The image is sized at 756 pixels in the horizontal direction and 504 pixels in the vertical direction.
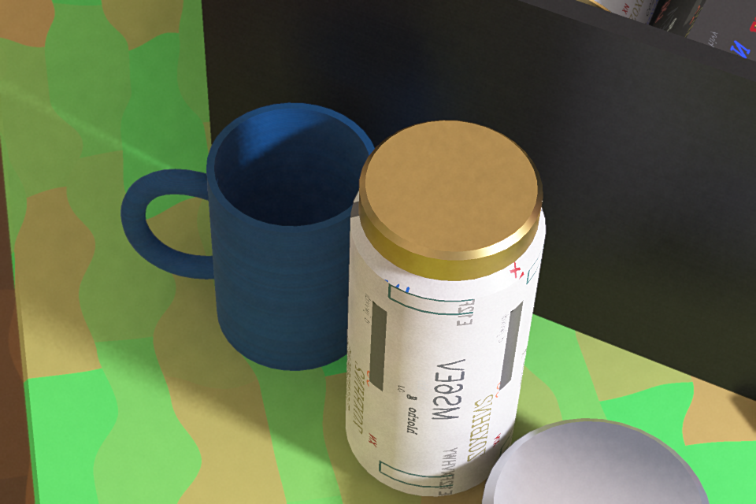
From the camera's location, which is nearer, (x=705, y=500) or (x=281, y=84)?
(x=705, y=500)

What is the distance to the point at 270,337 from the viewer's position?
0.700 m

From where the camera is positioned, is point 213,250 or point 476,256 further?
point 213,250

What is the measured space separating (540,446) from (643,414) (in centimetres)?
7.0

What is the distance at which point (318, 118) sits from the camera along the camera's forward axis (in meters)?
0.687

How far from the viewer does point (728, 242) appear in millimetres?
652

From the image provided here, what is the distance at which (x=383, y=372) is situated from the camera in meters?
0.621

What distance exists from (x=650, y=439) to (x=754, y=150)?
0.119 metres

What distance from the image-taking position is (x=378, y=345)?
0.611m

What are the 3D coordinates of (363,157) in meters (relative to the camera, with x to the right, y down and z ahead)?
(-0.006, -0.037, 0.681)

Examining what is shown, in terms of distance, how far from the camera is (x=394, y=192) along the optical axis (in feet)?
1.897

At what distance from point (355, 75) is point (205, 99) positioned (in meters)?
0.150

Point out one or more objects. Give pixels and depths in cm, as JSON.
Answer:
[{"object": "jar", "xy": [440, 304], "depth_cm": 57.8}]

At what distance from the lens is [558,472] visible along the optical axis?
649 mm

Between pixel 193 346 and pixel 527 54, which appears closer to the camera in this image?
pixel 527 54

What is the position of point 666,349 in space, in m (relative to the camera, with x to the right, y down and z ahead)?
(0.118, 0.040, 0.715)

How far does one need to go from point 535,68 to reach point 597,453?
146 mm

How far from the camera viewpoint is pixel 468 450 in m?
0.653
